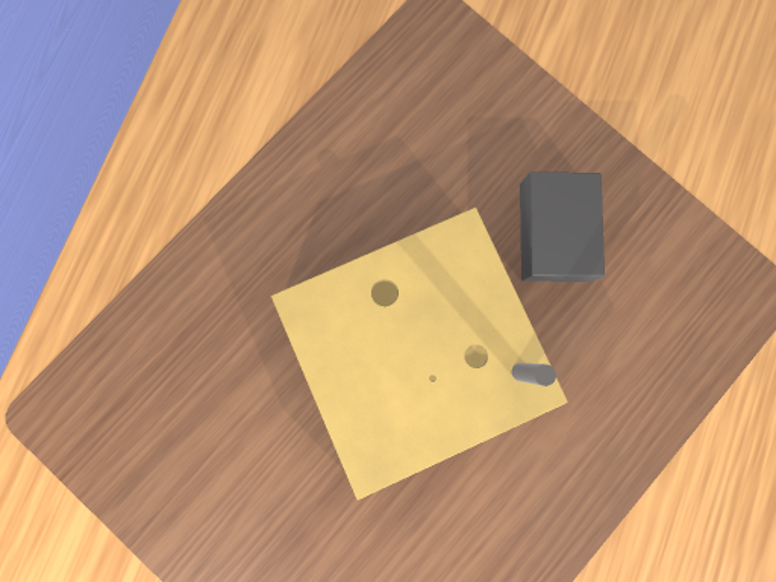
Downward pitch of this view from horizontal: 83°
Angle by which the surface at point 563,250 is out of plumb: 90°
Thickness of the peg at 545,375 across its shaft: 0.012m
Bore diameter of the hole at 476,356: 0.016m
